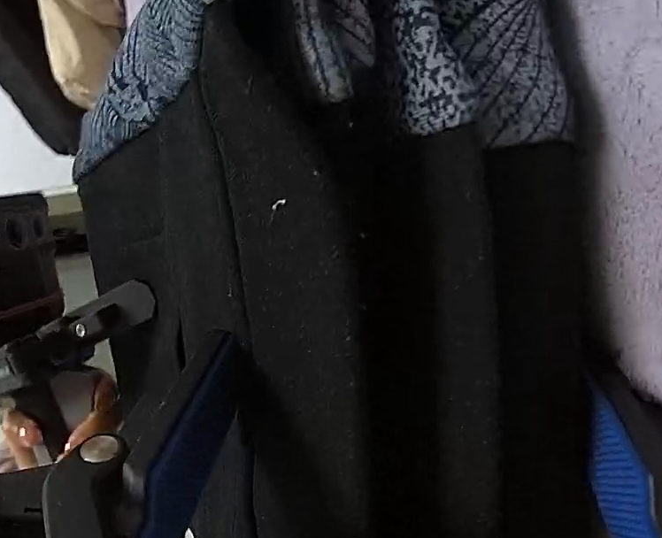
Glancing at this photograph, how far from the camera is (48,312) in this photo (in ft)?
1.029

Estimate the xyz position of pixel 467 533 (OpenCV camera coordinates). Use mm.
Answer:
(21, 45, 83)

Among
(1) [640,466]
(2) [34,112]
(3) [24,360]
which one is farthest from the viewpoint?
(2) [34,112]

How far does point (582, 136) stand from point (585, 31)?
1.8 centimetres

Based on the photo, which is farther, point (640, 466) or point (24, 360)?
point (24, 360)

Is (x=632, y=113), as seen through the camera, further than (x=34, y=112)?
No

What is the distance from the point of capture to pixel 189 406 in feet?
0.306

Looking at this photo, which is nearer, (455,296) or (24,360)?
(455,296)

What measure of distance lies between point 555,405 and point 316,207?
0.052 m

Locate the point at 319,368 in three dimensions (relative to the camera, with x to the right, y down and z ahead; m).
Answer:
(-0.002, 0.016, 0.087)

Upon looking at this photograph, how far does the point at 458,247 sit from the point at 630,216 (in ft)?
0.096

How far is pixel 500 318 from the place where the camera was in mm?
84

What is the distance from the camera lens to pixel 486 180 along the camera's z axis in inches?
3.22

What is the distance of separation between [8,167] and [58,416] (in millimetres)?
1281

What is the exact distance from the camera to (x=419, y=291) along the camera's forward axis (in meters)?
0.084

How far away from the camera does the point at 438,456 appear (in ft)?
0.279

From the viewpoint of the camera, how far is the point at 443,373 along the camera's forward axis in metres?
0.083

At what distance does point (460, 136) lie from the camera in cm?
7.7

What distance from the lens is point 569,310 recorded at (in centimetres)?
8.6

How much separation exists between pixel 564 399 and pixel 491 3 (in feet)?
0.226

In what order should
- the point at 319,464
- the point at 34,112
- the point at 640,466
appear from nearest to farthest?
the point at 640,466
the point at 319,464
the point at 34,112

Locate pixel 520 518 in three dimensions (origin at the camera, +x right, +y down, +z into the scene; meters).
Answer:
(0.032, 0.046, 0.087)

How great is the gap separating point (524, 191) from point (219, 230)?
66mm
